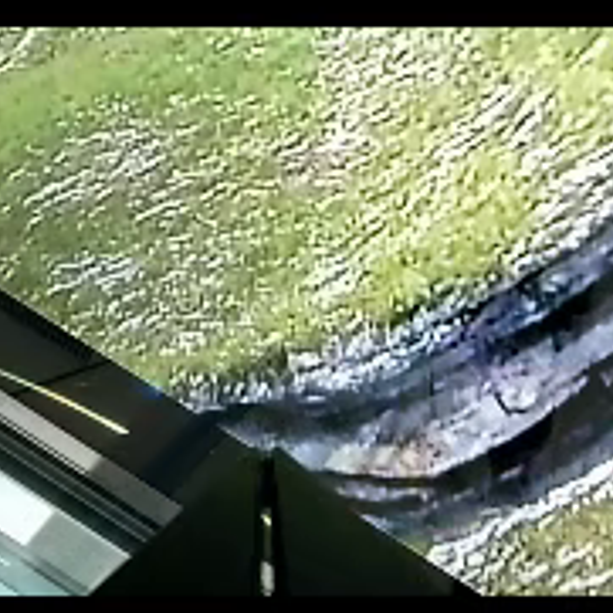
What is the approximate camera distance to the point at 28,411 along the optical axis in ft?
1.016

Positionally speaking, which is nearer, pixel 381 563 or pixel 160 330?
pixel 381 563

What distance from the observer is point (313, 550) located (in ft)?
0.367

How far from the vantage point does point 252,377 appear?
0.293 meters

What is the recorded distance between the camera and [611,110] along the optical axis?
0.253 meters

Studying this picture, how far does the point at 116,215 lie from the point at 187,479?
0.107 meters

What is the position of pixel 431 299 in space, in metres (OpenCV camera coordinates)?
(0.043, -0.002, 0.275)

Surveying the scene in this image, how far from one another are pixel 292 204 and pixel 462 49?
0.073m

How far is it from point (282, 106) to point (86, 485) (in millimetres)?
169

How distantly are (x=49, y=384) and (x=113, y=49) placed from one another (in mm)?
131

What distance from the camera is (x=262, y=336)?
0.289m

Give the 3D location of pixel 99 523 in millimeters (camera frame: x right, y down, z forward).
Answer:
(-85, 90, 311)

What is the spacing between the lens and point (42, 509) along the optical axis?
1.033 ft

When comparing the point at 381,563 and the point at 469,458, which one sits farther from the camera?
the point at 469,458

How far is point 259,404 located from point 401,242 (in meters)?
0.081

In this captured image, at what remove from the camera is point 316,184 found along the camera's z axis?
0.274 metres

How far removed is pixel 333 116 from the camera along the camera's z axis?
26.8 centimetres

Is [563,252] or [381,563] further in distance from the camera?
[563,252]

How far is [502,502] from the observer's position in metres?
0.286

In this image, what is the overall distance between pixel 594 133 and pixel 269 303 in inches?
4.70

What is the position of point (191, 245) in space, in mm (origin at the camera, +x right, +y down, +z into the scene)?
(-43, -23, 287)
